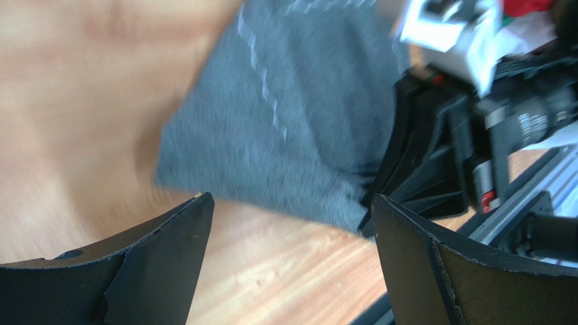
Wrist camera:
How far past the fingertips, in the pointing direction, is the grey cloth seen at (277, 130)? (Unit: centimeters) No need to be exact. 8 centimeters
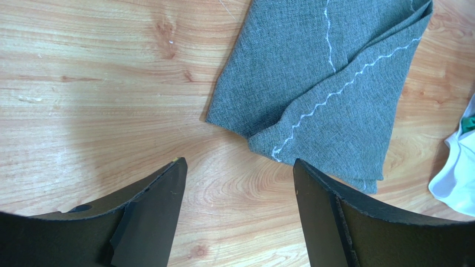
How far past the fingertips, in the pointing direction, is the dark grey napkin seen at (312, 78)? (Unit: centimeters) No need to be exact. 12 centimeters
